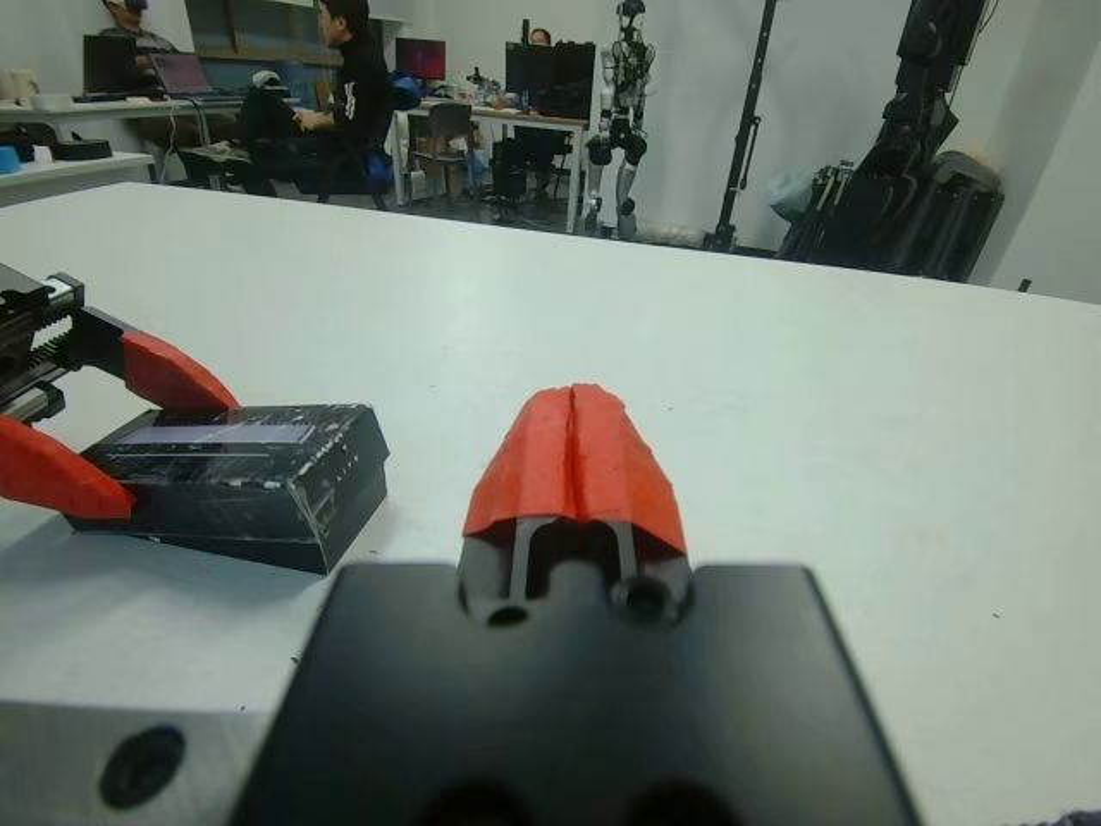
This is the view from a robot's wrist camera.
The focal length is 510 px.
Input: width of the box? Roughly is fine.
Output: 6 cm
Input: From the image, estimate how long the box really is. Roughly is fine.
Output: 11 cm
Input: From the camera, how far is the box? Roughly is fine.
Output: 17 cm
